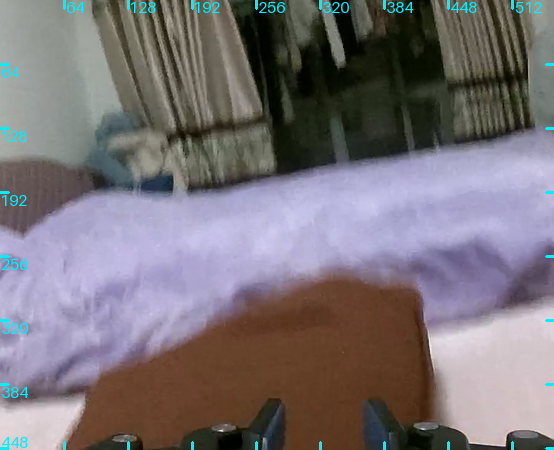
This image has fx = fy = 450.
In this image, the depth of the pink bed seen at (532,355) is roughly 0.38 m.
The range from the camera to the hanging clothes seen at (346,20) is 2.85 m.
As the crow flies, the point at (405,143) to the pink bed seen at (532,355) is 3.01 m.
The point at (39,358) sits 0.59 m from the camera.
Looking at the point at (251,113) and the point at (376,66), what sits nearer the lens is the point at (251,113).
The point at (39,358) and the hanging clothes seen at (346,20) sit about 2.87 m from each other.
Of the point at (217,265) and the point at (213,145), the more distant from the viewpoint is the point at (213,145).
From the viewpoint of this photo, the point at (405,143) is 3.22 m away.
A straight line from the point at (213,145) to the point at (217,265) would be 1.76 m long.
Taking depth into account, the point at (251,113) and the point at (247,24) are 0.97 m apart.
